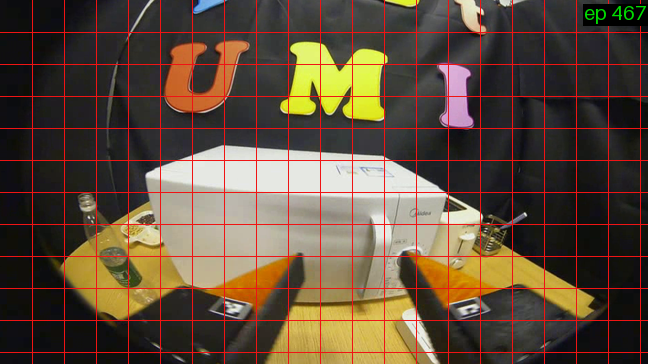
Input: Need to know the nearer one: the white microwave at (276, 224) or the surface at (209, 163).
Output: The white microwave at (276, 224).
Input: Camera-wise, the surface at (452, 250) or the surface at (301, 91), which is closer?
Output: The surface at (452, 250).
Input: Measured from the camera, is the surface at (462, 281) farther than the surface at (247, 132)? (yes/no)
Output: No.
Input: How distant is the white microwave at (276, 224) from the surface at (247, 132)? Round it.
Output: 50 cm.
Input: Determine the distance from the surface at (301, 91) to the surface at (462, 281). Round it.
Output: 68 cm.
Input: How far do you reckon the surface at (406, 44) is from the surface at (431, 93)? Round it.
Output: 24 cm.
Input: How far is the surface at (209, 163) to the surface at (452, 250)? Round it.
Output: 48 cm.
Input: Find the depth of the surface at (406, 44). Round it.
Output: 62 cm.
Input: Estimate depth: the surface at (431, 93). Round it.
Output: 64 cm.
